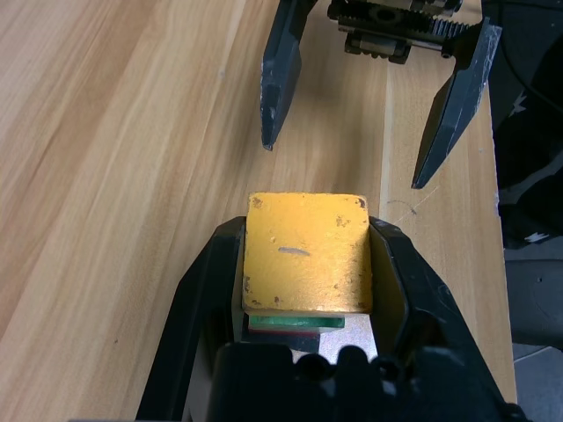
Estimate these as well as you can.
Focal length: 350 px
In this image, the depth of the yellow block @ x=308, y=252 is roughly 102 mm.
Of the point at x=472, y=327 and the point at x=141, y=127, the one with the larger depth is the point at x=141, y=127.
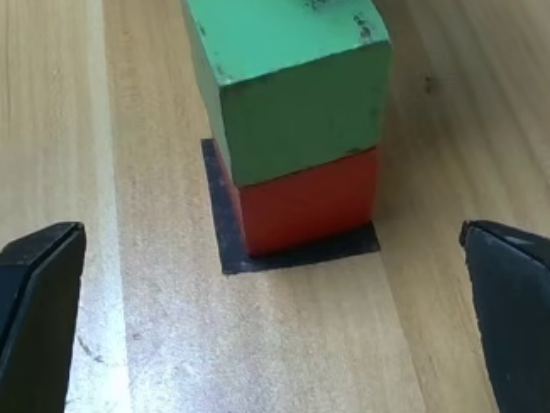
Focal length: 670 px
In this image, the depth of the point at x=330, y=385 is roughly 185 mm.
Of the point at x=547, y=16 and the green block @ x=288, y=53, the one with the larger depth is the point at x=547, y=16.
